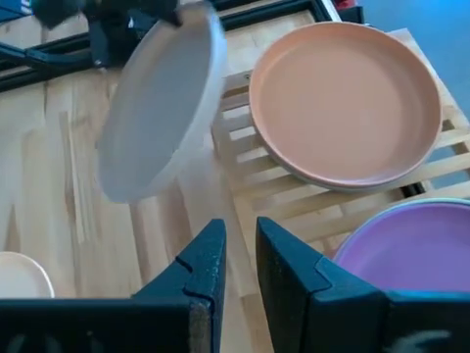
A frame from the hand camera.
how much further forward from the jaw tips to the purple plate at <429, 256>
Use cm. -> 11.7
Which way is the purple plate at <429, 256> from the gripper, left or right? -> right
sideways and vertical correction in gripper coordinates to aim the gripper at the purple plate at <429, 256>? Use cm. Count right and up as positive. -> [16.5, -9.1]
